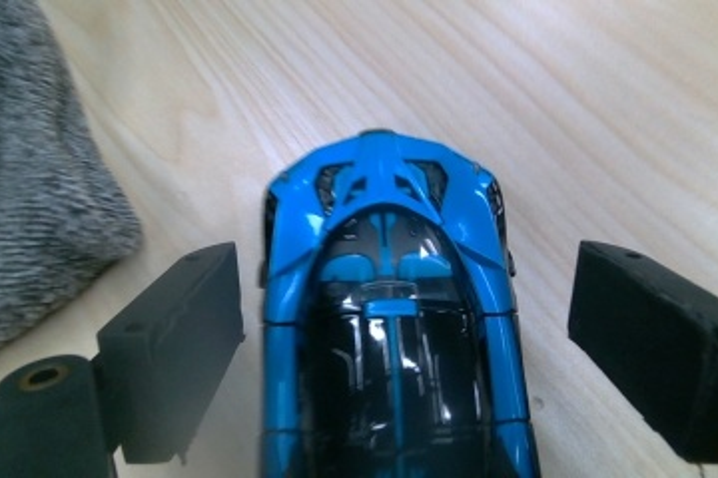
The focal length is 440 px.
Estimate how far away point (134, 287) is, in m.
0.137
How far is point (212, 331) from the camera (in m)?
0.083
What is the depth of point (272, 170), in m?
0.152
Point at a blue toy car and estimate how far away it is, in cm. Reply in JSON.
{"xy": [397, 403], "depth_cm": 8.9}
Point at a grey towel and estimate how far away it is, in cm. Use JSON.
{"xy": [38, 216], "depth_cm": 11.3}
